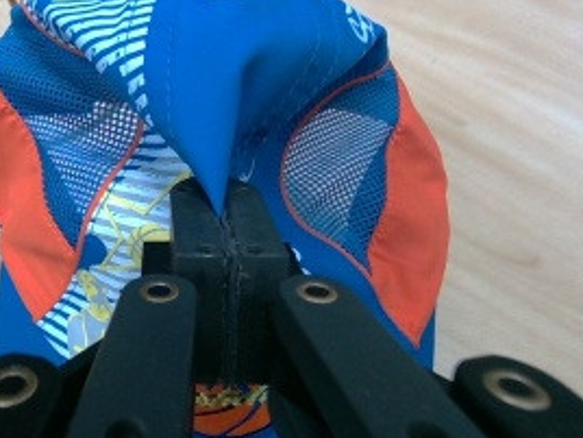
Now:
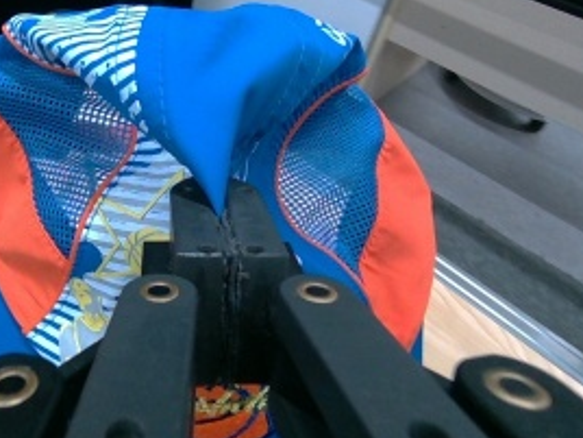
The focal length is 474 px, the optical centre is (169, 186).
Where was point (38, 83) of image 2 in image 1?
moved
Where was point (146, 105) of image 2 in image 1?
moved
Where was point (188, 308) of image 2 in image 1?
on the gripper
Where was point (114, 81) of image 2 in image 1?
moved
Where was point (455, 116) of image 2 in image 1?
out of view
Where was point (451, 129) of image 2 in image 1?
out of view
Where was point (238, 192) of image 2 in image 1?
moved
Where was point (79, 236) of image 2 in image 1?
moved
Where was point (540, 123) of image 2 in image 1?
out of view
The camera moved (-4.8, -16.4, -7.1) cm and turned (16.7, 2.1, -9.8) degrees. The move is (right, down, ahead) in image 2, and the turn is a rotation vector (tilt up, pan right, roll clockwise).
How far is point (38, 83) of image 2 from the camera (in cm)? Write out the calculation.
In image 1: it moved, so can't triangulate
Depth by eye ≈ 14.3 cm
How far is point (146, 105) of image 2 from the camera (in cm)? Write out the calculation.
In image 1: it moved, so can't triangulate
Depth by eye ≈ 11.7 cm
